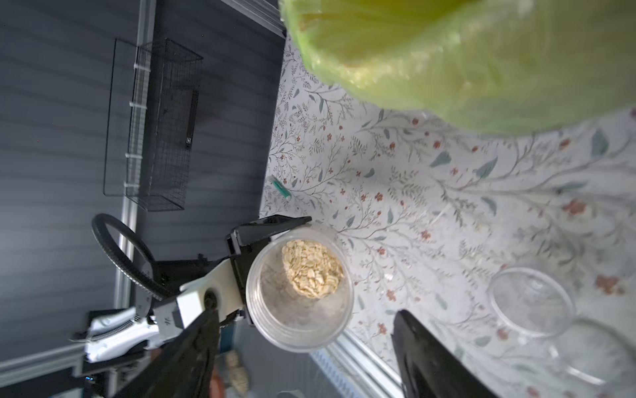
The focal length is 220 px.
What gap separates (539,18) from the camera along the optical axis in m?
0.08

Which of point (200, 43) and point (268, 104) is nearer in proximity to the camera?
point (200, 43)

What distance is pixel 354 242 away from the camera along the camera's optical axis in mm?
475

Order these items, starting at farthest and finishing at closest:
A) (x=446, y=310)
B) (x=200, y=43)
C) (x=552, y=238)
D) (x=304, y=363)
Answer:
(x=200, y=43) > (x=304, y=363) > (x=446, y=310) > (x=552, y=238)

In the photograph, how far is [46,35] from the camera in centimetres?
47.0

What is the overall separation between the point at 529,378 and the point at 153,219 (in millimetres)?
830

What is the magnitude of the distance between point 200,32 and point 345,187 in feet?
1.92

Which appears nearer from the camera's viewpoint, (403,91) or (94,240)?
(403,91)

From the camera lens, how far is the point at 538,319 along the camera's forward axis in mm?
263

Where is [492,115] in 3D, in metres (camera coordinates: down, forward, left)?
(-0.042, 0.127, -0.105)

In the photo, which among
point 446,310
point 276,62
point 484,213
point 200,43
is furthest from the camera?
point 276,62

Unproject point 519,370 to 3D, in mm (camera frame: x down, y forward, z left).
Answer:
(199, 272, -258)

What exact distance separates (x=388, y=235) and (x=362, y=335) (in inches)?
7.74

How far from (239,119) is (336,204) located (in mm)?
454

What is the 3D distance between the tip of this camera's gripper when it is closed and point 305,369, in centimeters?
59.5

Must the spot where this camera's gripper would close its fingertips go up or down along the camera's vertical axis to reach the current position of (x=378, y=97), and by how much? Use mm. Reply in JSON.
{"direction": "up", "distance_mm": 104}

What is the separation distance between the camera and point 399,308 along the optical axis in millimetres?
391

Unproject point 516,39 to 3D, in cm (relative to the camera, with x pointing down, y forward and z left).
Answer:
(-5.5, 8.4, -7.9)

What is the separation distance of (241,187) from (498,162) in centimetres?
70.5

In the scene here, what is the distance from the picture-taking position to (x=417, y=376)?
7.9cm

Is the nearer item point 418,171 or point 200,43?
point 418,171

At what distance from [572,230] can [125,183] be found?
2.788 ft

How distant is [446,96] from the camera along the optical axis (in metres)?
0.11

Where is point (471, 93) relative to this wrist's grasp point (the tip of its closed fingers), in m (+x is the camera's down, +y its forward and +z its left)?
(-0.095, 0.010, -0.077)

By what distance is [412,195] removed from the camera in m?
0.39

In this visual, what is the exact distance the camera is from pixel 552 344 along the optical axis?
0.834 ft

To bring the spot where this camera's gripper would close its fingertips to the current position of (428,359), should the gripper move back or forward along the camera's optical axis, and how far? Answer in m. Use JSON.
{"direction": "back", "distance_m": 0.026}
